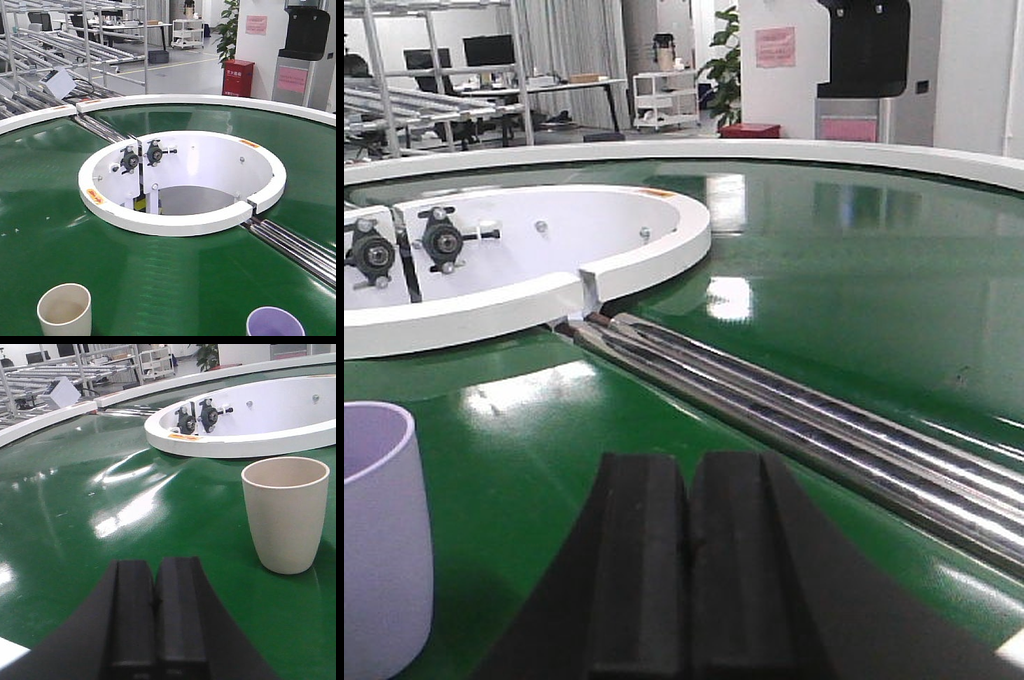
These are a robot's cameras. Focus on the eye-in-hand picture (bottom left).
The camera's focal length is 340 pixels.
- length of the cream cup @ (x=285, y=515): 11.8 cm
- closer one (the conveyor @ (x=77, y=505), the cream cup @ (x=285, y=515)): the cream cup
